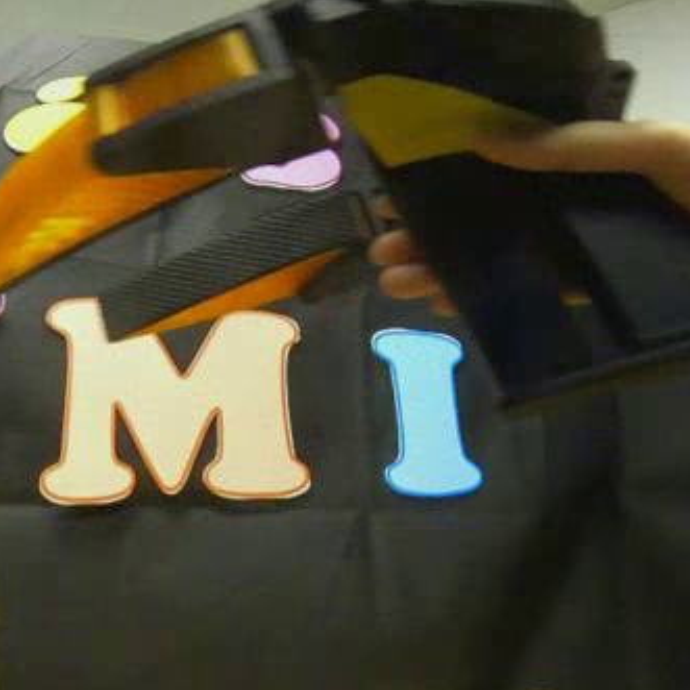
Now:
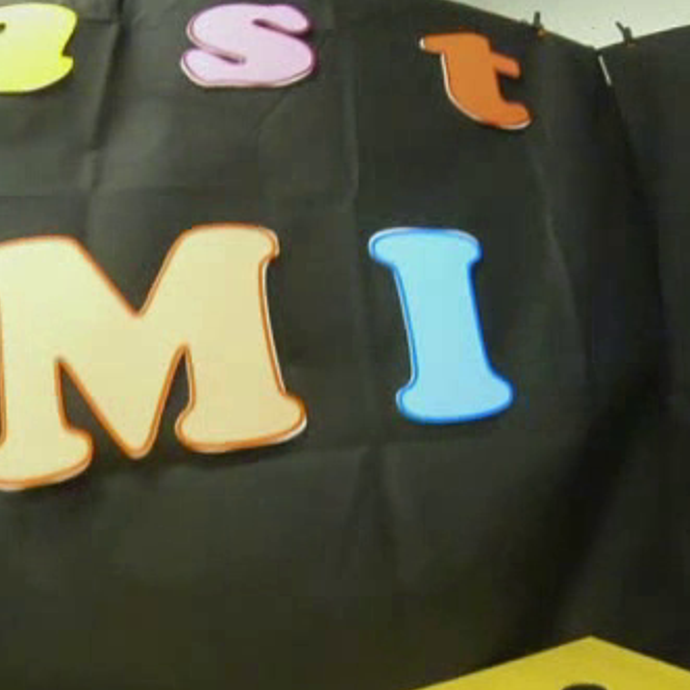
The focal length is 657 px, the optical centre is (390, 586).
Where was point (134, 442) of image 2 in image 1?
[169, 481]
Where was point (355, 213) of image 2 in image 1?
[363, 313]
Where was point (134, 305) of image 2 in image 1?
[180, 367]
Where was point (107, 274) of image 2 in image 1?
[161, 338]
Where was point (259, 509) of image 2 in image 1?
[264, 554]
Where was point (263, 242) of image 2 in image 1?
[287, 330]
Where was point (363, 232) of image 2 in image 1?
[369, 330]
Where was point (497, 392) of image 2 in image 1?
[469, 475]
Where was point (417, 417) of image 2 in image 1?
[401, 490]
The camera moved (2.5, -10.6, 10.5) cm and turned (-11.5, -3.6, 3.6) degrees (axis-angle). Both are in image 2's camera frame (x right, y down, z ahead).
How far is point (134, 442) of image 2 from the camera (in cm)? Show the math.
In image 1: (169, 481)
Lens distortion: too large to triangulate
Depth ≈ 60.5 cm
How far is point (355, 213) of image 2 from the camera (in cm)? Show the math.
In image 1: (363, 313)
Lens distortion: too large to triangulate
Depth ≈ 66.2 cm
